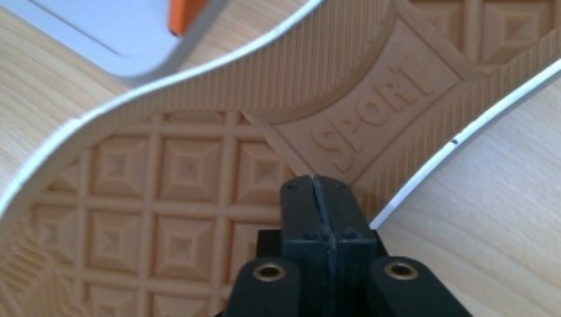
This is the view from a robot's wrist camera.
camera range to the spot at (x=29, y=56):
7.8 in
d_depth(the spot at (x=40, y=129), the spot at (x=168, y=244)):
3.2 in
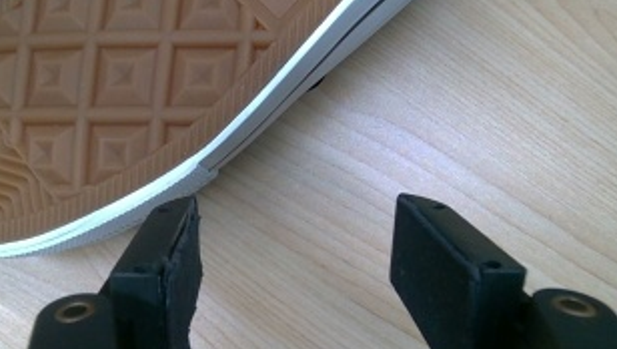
camera range to the spot at (x=45, y=193):
5.0 in
d_depth(the spot at (x=469, y=211), the spot at (x=11, y=53)):
2.4 in
